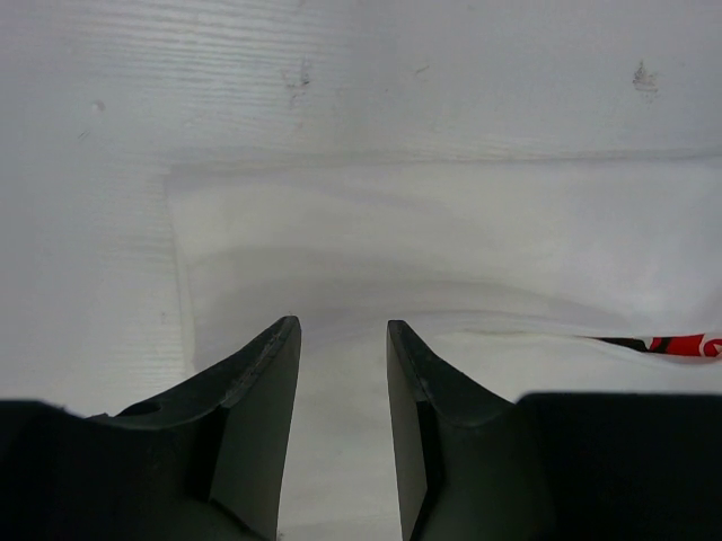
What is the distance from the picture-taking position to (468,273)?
25.7cm

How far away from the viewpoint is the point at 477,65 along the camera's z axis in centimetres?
22.9

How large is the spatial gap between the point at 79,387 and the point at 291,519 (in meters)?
0.151

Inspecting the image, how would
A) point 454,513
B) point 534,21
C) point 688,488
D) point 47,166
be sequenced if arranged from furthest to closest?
point 534,21 > point 47,166 > point 454,513 > point 688,488

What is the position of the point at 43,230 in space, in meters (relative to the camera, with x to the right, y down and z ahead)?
(-0.152, -0.023, 0.212)

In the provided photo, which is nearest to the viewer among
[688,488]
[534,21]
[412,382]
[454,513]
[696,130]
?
[688,488]

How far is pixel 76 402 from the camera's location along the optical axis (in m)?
0.235

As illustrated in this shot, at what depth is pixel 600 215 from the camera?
0.862 ft

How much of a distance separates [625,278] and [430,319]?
130mm

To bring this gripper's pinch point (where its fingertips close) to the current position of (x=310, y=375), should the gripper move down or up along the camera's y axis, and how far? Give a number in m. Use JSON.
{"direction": "down", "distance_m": 0.040}

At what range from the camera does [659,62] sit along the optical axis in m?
0.245

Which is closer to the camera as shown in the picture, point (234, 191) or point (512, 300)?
point (234, 191)

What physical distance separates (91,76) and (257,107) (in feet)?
0.246

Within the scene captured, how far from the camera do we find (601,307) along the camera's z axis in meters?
0.280

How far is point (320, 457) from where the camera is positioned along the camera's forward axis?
0.272 m

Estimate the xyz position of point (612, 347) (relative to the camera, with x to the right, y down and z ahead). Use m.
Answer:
(0.171, 0.047, 0.292)

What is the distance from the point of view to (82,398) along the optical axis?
23.5cm

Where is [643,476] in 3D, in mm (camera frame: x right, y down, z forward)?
(20, 14, 30)

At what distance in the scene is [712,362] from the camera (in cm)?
31.1

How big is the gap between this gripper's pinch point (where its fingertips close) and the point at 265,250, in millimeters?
99

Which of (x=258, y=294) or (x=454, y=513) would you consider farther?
(x=258, y=294)

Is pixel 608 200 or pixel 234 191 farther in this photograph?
pixel 608 200

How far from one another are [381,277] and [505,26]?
146mm

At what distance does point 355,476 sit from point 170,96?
0.792ft

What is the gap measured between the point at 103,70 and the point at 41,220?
3.04 inches

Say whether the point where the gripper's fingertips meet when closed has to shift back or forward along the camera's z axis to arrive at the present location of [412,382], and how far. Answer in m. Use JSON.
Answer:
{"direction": "back", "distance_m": 0.060}

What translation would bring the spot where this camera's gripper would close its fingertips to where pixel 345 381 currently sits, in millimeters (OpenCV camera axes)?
(-1, 45, 112)
